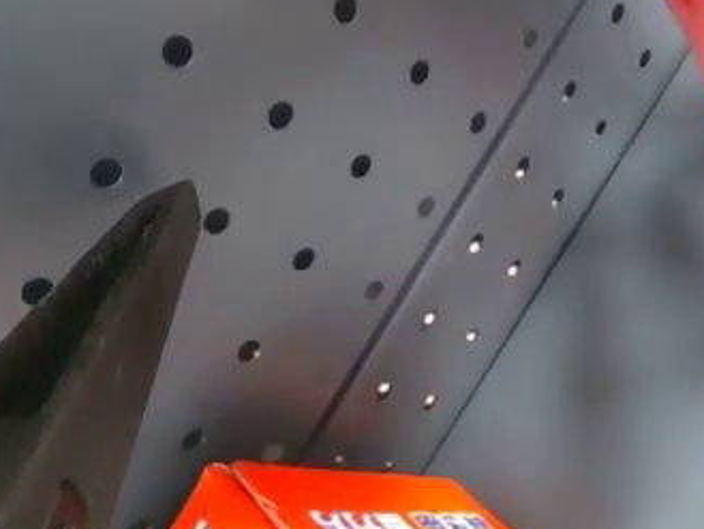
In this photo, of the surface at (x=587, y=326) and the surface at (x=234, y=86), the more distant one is the surface at (x=587, y=326).
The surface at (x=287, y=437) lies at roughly 7.5 inches from the camera.
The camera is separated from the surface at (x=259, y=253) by 6.3 inches.
